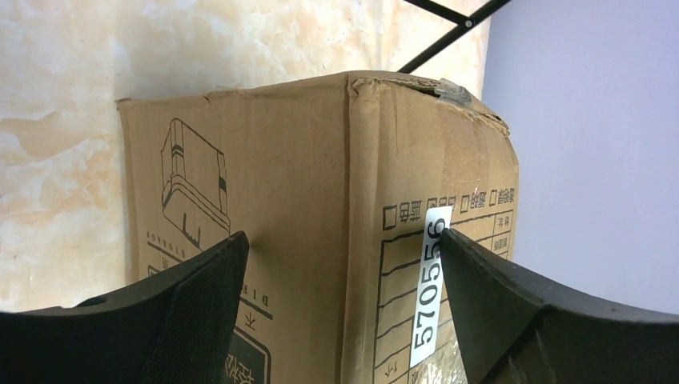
Q: What's the distance between the spot at x=501, y=52 and the spot at x=357, y=353, in cm? Number only.
A: 88.6
Q: Distance of the spot at x=501, y=52 from the lens, in cm? Number only.
A: 82.3
Q: What is the distance between the camera and the spot at x=604, y=138, in cm? Number only.
A: 69.4
